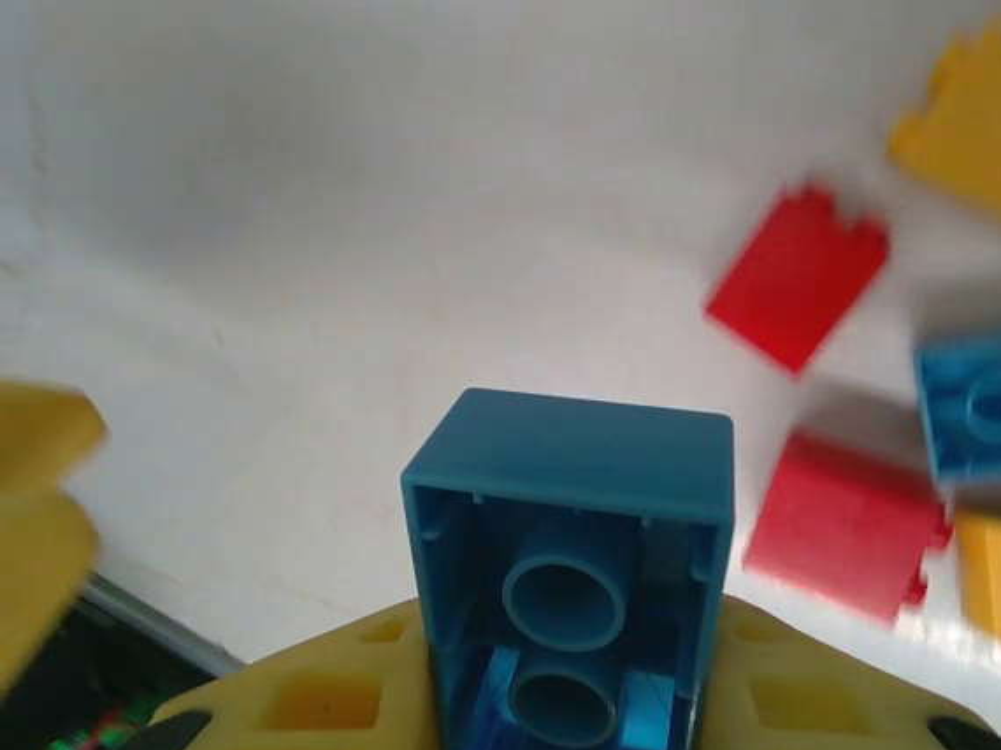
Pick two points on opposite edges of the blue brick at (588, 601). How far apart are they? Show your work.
Actual size ≈ 3.1 cm
Edges: (422, 601), (719, 601)
Size in the image = 719 - 422 = 297 px
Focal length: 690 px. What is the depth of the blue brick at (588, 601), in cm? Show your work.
Depth = focal length * actual size / size in the image = 690 * 3.1 / 297 = 7.2 cm
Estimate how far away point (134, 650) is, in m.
0.341
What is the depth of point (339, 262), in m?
0.250
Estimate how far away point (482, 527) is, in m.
0.080
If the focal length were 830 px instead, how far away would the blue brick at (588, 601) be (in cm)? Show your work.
Depth = focal length * actual size / size in the image = 830 * 3.1 / 297 = 8.7 cm
